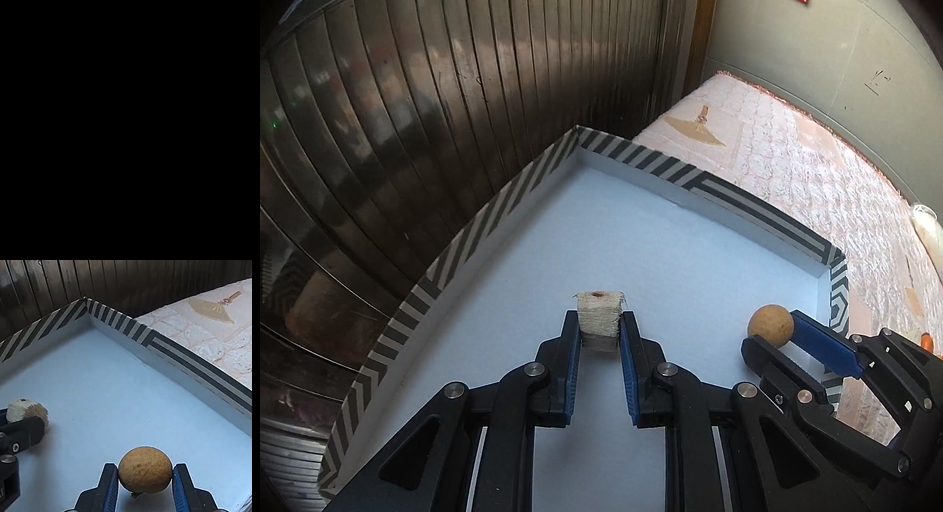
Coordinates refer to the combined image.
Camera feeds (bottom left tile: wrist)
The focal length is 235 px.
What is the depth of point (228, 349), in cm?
21.1
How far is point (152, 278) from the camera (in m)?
0.37
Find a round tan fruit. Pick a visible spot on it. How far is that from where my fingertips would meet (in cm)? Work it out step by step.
Where the fingertips would meet: at (142, 476), depth ≈ 12.9 cm
Round tan fruit: at (145, 474), depth ≈ 11.2 cm
Ahead = object depth − fingertip depth = 11.2 − 12.9 = -1.7 cm
Right of the fingertips ≈ 0.1 cm
Down from the fingertips ≈ -0.6 cm
Distance = √(ahead² + right² + down²) = √((-1.7)² + 0.1² + (-0.6)²) = 1.8 cm
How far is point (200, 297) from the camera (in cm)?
27.9
